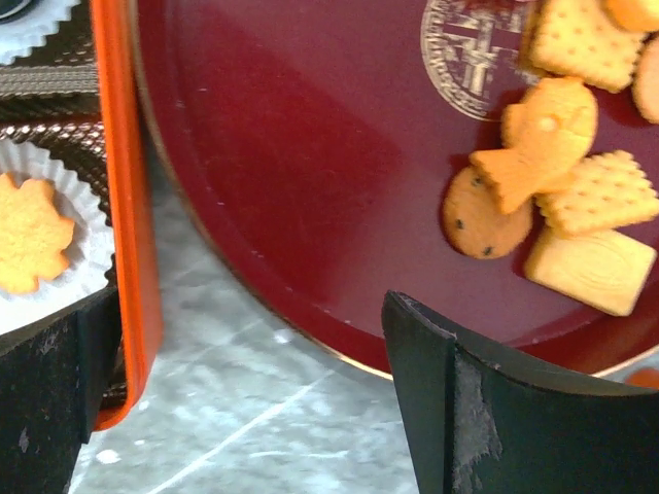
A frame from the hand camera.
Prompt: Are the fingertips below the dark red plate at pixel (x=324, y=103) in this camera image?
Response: Yes.

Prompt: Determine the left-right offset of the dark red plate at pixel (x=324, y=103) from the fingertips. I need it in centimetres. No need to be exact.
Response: It comes to 3 cm right.

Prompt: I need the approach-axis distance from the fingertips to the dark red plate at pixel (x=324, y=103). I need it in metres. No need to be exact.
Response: 0.08 m forward.

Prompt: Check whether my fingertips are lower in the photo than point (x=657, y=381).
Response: No.

